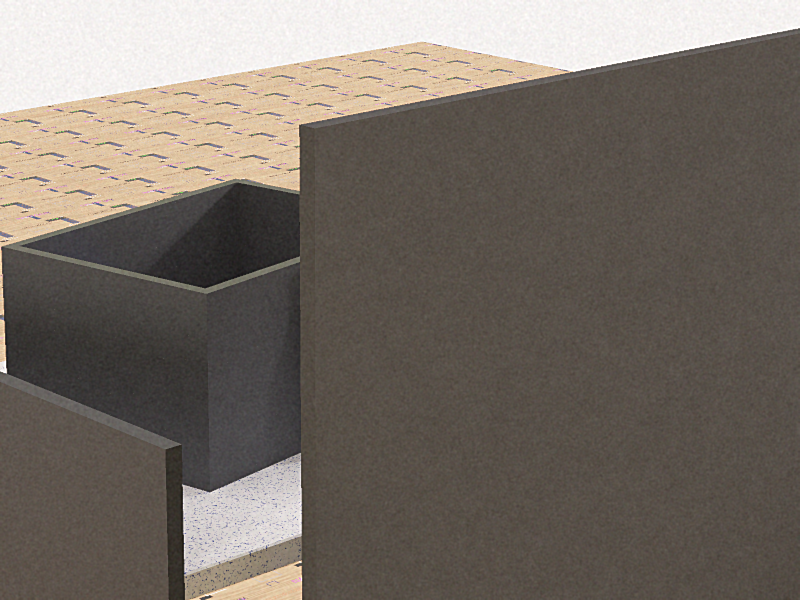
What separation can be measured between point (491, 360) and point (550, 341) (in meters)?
0.08

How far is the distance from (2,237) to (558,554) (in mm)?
4251

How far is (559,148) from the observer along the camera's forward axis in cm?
229.6

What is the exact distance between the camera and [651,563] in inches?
99.83

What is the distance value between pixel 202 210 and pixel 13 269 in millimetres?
322

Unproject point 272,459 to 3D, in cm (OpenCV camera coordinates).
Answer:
(-13.9, 17.4, 265.3)

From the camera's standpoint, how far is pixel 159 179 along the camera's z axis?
710.5 centimetres

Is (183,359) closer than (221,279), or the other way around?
(183,359)

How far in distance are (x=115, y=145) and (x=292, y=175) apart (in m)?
0.68

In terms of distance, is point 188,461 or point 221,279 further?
point 221,279

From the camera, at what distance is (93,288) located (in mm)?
2610

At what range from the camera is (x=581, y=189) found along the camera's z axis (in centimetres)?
233.1

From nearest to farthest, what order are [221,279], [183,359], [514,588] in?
[514,588]
[183,359]
[221,279]

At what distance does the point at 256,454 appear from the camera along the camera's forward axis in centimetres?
262.8

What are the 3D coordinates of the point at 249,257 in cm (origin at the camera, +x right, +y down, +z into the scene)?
(-18.5, -5.2, 298.7)

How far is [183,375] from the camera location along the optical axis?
2558 mm

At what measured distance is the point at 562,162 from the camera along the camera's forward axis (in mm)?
2303

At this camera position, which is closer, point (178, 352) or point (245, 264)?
point (178, 352)

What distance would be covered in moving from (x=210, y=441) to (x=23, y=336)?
27.8 centimetres

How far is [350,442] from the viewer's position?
2.19 metres

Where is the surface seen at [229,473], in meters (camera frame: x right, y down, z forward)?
(-0.182, 0.186, 2.595)

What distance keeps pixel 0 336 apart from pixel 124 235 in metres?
2.88

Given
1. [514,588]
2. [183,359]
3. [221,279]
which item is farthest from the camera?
[221,279]
